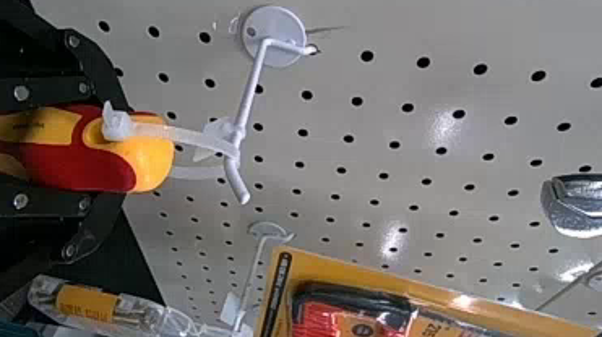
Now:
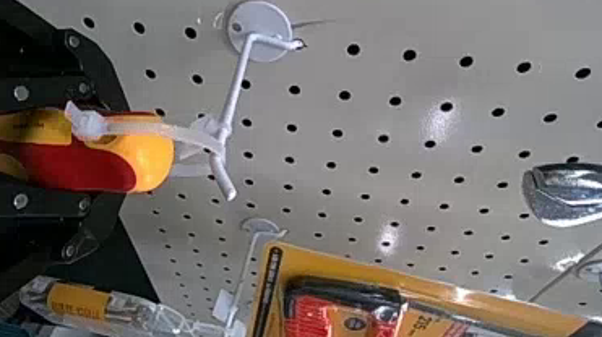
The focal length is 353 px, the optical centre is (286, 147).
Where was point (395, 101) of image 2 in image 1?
[407, 107]
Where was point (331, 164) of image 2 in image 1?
[341, 169]
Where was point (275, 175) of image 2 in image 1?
[284, 180]
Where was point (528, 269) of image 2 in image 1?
[537, 278]
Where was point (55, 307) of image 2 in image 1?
[64, 308]
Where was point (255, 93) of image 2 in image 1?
[268, 97]
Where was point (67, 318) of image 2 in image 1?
[73, 319]
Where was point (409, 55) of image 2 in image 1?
[423, 63]
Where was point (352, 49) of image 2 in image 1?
[366, 55]
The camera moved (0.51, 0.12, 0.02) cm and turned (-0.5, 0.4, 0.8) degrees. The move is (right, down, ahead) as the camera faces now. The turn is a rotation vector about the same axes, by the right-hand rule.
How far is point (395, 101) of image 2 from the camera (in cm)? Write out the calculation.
In image 1: (407, 107)
Lens distortion: small
Corrected for the turn = (407, 107) rotated by (0.5, -0.4, -0.8) degrees = (404, 102)
Disparity in x = 404 - 395 = 9 px, too small to triangulate
Estimated depth ≈ 20.2 cm
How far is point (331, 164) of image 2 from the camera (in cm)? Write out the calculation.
In image 1: (341, 169)
Lens distortion: small
Corrected for the turn = (341, 169) rotated by (0.5, -0.4, -0.8) degrees = (339, 165)
Disparity in x = 339 - 331 = 8 px, too small to triangulate
Estimated depth ≈ 24.5 cm
